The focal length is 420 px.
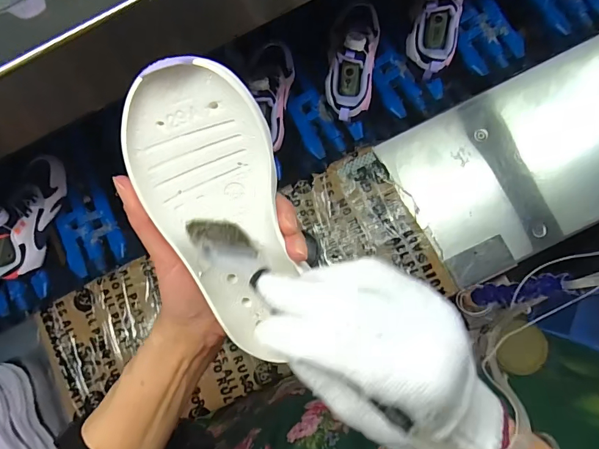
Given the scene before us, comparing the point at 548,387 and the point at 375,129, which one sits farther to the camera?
the point at 548,387

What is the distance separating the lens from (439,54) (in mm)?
585

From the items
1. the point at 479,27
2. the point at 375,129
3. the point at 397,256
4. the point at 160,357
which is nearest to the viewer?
the point at 160,357

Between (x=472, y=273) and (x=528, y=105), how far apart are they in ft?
0.890

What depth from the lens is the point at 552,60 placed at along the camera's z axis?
60.5 cm

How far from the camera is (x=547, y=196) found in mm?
1138

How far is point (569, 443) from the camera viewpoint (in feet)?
4.275

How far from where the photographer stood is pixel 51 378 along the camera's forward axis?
605mm

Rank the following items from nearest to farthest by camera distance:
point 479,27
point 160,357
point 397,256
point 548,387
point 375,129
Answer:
1. point 160,357
2. point 397,256
3. point 479,27
4. point 375,129
5. point 548,387

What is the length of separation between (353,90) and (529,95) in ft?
0.878

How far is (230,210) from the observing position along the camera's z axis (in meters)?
0.268

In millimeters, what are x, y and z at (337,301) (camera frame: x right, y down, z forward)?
(20, 41, 221)

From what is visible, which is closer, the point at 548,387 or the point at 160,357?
the point at 160,357

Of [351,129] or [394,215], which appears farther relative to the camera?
[351,129]

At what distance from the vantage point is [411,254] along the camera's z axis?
587mm

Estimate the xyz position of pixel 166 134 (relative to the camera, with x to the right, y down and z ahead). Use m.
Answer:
(-0.076, -0.051, 0.237)

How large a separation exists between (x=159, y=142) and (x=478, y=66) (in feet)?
1.922

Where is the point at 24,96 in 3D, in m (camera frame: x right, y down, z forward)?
(-0.425, -0.197, 0.638)

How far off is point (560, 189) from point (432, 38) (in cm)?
71.5

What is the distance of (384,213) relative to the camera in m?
0.600

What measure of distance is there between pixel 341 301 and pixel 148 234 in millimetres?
129

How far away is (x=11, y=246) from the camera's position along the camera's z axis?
600 millimetres

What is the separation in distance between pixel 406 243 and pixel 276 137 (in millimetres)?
243
